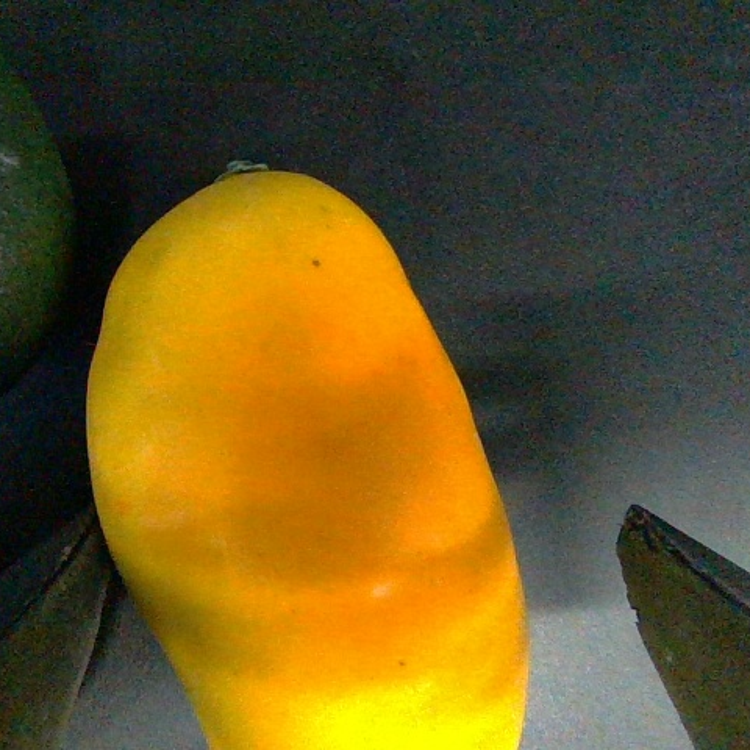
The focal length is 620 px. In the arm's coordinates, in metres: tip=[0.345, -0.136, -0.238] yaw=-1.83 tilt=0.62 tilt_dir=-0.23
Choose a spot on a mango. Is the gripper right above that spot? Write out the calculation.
Mango: pixel (300, 469)
Spot straight below the gripper: (348, 521)
Error right in the image ≈ -0.007 m
Error up in the image ≈ 0.008 m
Image right, in the arm's axes = (cos(yaw), sin(yaw)) = (cos(-1.83), sin(-1.83)) = (-0.256, -0.967)
Image up, in the arm's axes = (-sin(yaw), cos(yaw)) = (0.967, -0.256)
Move = error right × image right + error up × image up = -0.007 × (-0.256, -0.967) + 0.008 × (0.967, -0.256) = (0.010, 0.005) m
New position = tip + move = (0.345, -0.136) + (0.010, 0.005) = (0.355, -0.131) m
Distance to move = √(0.010² + 0.005²) = 0.011 m
Lined up (within 0.02 m)? 0.011 < 0.02, so yes
